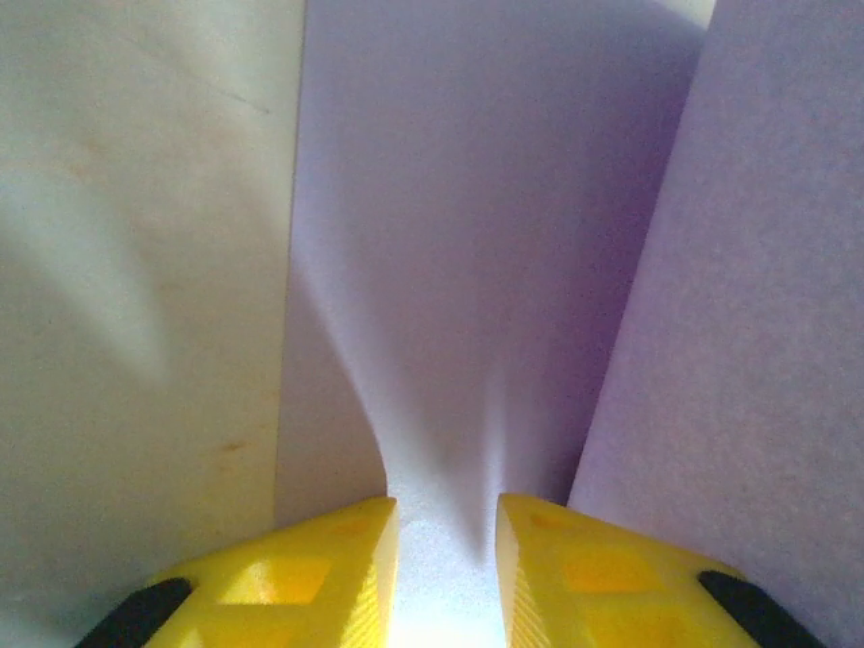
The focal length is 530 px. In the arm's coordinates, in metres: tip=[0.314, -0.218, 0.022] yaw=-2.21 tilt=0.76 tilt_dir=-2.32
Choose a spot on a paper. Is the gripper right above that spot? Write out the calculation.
Paper: pixel (473, 270)
Spot straight below the gripper: (423, 505)
Error right in the picture ≈ 0.012 m
Error up in the picture ≈ 0.043 m
Picture right, in the arm's axes = (cos(yaw), sin(yaw)) = (cos(-2.21), sin(-2.21)) = (-0.597, -0.803)
Picture up, in the arm's axes = (-sin(yaw), cos(yaw)) = (0.803, -0.597)
Move = error right * picture right + error up * picture up = 0.012 * (-0.597, -0.803) + 0.043 * (0.803, -0.597) = (0.027, -0.035) m
Goal = tip + move = (0.314, -0.218) + (0.027, -0.035) = (0.341, -0.253) m
Length of the move = sqrt(0.027^2 + (-0.035)^2) = 0.044 m
Lined up (within 0.02 m)? 0.044 >= 0.02, so no
